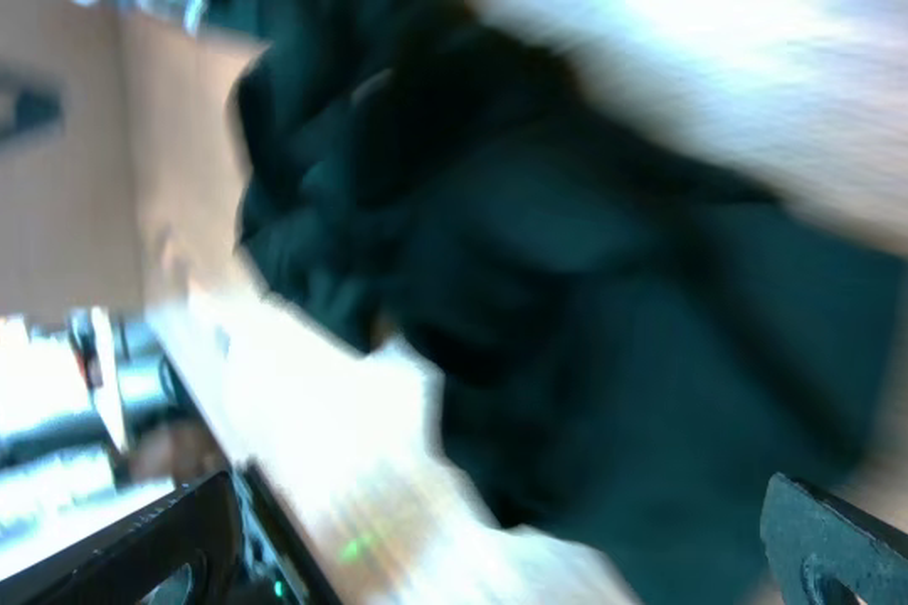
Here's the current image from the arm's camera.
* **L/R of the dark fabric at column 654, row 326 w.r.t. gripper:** Right.
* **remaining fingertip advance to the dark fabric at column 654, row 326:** 8 cm.
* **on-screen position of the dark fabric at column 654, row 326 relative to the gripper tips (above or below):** Above.
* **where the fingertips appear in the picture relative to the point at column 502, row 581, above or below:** Above.
